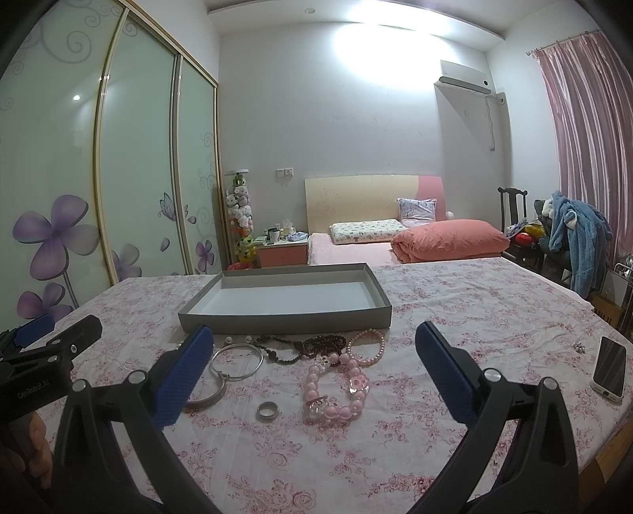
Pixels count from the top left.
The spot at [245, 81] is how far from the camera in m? Approx. 2.04 m
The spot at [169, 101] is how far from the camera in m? Approx. 1.27 m
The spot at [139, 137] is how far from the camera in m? Approx. 1.03 m
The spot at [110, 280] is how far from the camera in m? Approx. 0.83 m
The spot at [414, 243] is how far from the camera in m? Approx. 1.29 m
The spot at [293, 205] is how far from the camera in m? Approx. 2.41 m
